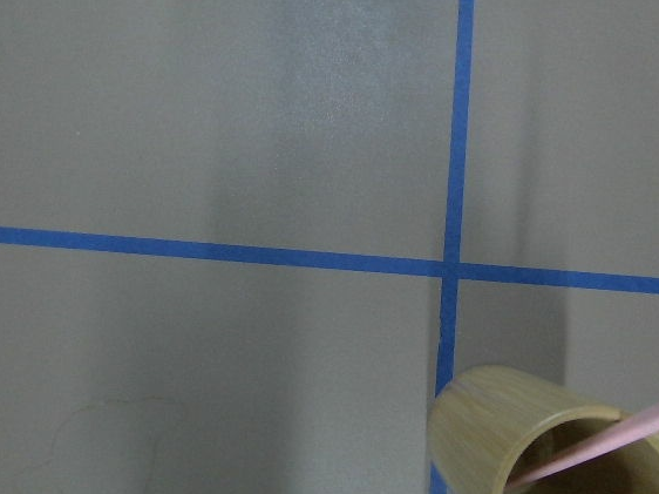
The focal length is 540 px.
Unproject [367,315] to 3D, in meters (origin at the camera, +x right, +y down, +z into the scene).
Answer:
(0.023, 0.042, 0.331)

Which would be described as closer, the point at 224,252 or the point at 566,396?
the point at 566,396

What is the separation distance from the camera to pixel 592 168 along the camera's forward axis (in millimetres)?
340

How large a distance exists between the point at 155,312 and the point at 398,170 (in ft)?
0.565

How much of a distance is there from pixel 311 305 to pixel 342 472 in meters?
0.100

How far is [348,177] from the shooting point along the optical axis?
338mm

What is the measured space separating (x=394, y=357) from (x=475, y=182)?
119 mm

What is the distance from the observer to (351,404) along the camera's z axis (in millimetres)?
327

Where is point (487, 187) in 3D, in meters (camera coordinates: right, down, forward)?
(0.099, -0.037, 0.338)

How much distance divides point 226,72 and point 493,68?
0.169m

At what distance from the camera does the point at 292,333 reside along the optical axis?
0.330m

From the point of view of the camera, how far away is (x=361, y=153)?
13.34 inches

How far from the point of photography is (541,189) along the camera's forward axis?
338 millimetres

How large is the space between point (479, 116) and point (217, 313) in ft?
0.670

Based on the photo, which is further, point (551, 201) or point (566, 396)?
point (551, 201)

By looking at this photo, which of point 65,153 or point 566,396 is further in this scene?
point 65,153

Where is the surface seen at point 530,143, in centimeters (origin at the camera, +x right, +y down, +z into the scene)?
(12.7, -6.5, 34.1)

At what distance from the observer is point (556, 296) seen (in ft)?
1.093

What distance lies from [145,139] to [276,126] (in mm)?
81

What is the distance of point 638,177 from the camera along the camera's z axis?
34.0 cm

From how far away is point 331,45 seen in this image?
0.345 meters
